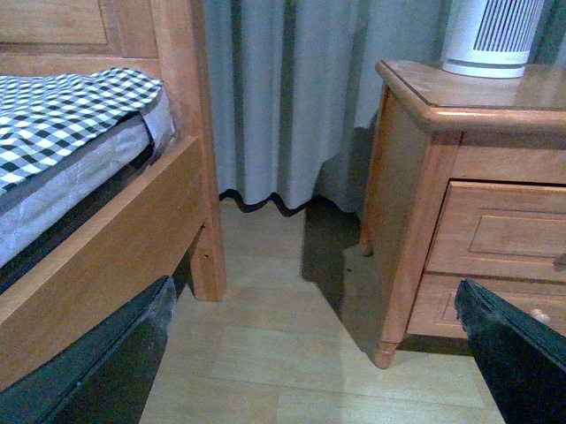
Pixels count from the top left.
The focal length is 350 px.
Which is the closer of the two, the spot at pixel (315, 405) or the checked cover located at (61, 111)?
Answer:
That would be the checked cover located at (61, 111).
Could you figure out which of the spot at pixel (402, 253) and the spot at pixel (202, 347) is farther away?
Answer:
The farther one is the spot at pixel (202, 347).
Please give distance of the checked cover located at (61, 111) from the spot at pixel (470, 19). Use centimetres.
Answer:
Straight line: 58.6 centimeters.
In the actual world, the spot at pixel (402, 253) is how far from the pale wood-look floor located at (283, 353) in centimetres?
Answer:
My estimate is 31.9 centimeters.
how far is the spot at pixel (202, 347) from the spot at pixel (315, 405) in real life
Use centimetres.
Answer:
It comes to 23.9 centimeters.
